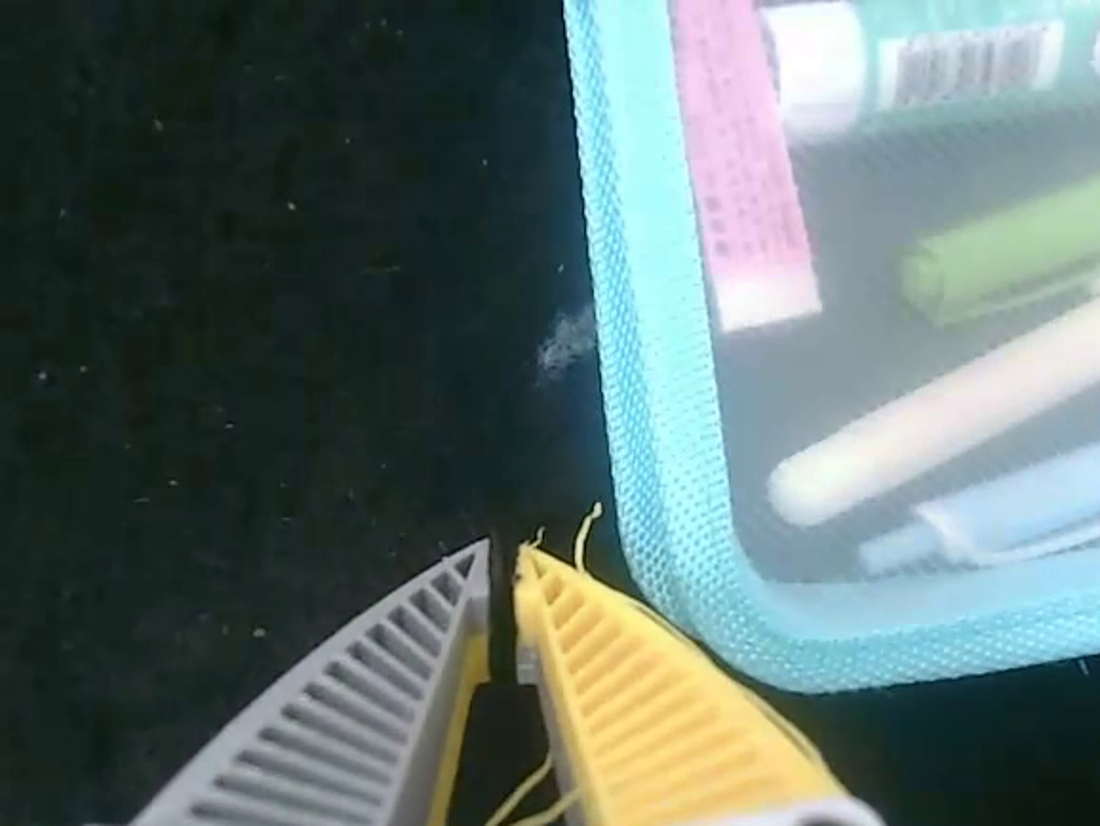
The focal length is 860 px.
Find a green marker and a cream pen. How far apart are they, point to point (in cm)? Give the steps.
Green marker: at (1032, 240), depth ≈ 14.4 cm
Cream pen: at (990, 391), depth ≈ 14.2 cm
Gap across the image ≈ 2.6 cm
Depth gap = 14.4 - 14.2 = 0.2 cm
Straight-line distance = sqrt(gap across the image^2 + depth gap^2) = sqrt(2.6^2 + 0.2^2) = 2.6 cm
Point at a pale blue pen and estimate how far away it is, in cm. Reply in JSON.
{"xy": [1066, 499], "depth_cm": 14.1}
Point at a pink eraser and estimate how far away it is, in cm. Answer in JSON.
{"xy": [741, 157], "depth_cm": 13.9}
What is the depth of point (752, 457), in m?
0.14
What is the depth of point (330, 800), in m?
0.09
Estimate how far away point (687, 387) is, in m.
0.12
